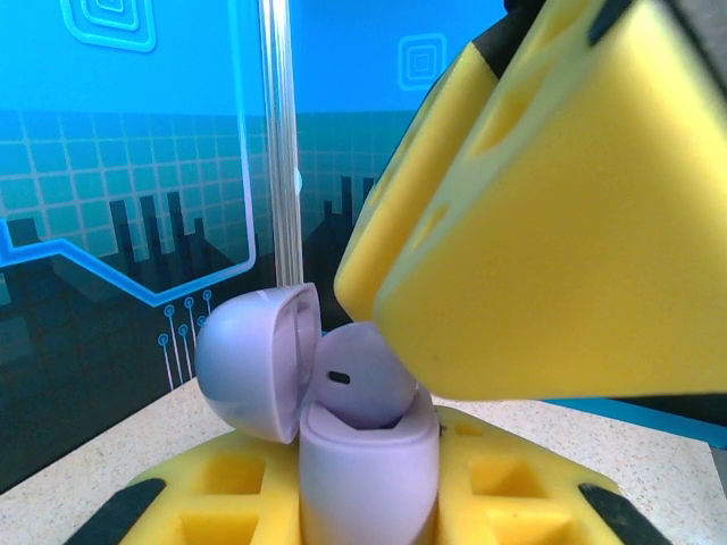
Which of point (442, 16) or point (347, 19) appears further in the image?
point (347, 19)

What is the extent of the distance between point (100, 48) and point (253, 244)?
0.368 m

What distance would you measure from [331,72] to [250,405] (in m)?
0.754

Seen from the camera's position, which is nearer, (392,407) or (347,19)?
(392,407)

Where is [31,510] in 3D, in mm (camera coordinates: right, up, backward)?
(-350, -252, -462)

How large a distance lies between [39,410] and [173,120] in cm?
40.4

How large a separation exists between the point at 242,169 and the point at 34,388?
427 millimetres

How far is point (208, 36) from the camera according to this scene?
646 mm

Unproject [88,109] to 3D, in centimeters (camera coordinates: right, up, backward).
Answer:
(-32.4, 19.1, -51.5)

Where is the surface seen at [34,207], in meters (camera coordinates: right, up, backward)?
(-0.361, 0.071, -0.480)

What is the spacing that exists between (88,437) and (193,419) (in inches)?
5.10

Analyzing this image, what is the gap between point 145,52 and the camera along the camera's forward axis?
567 millimetres

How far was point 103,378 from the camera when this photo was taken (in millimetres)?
577

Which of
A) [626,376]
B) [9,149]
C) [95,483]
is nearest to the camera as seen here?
[626,376]

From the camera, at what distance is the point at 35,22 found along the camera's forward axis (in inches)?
18.11

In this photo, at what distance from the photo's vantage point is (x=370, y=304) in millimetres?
90

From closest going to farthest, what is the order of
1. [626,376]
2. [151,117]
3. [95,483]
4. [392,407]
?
[626,376], [392,407], [95,483], [151,117]

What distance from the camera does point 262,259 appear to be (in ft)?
2.687

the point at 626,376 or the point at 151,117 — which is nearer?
the point at 626,376

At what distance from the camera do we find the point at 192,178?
0.659m

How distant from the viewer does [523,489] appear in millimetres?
65

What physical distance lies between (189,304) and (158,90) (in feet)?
1.018

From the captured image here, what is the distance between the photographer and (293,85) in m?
0.764
